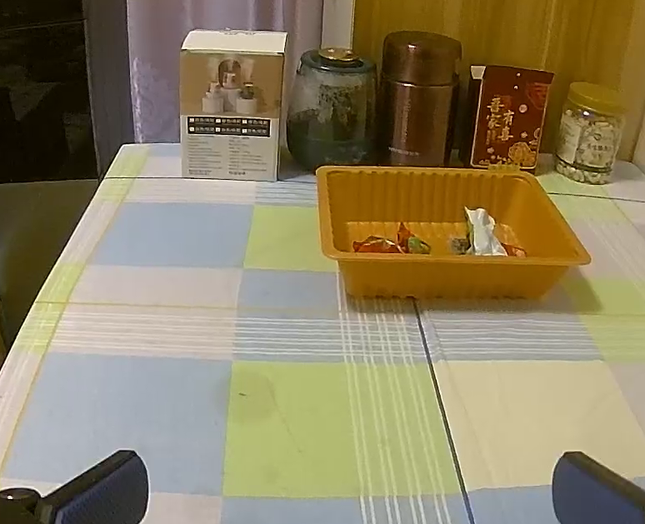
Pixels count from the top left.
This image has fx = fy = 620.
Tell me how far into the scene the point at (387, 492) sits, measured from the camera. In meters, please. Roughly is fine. 0.42 meters
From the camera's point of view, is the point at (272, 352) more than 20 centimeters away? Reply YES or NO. YES
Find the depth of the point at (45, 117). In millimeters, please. 958 millimeters
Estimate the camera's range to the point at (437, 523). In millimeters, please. 398 millimeters
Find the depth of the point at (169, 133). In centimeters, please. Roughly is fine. 179 centimeters
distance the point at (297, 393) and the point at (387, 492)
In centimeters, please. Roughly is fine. 12 centimeters
